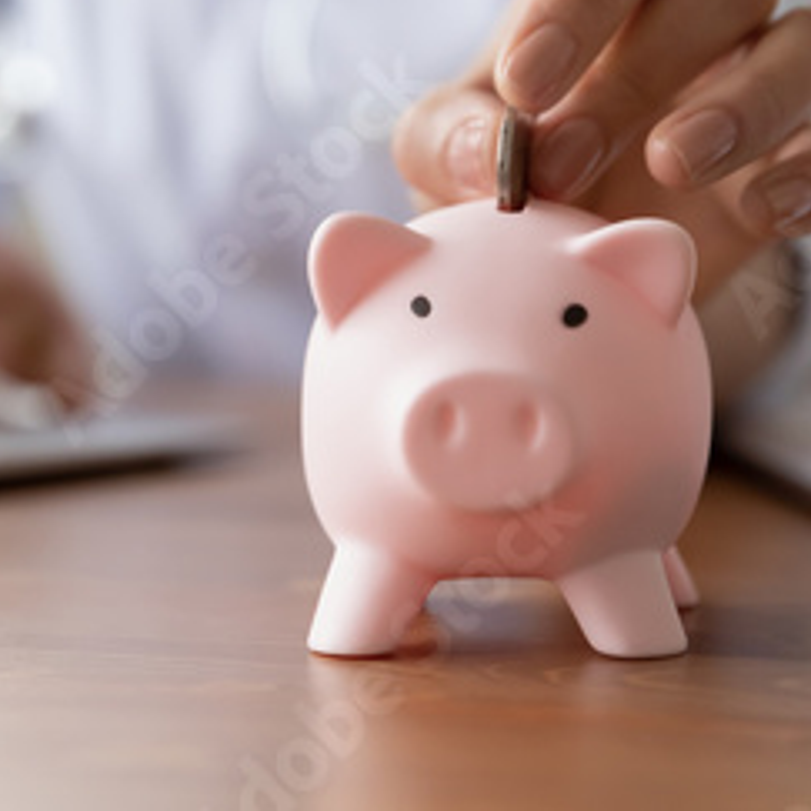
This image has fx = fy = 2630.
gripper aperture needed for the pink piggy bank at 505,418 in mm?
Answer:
69
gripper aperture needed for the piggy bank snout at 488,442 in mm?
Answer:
28
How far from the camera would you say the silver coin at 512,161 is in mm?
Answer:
459
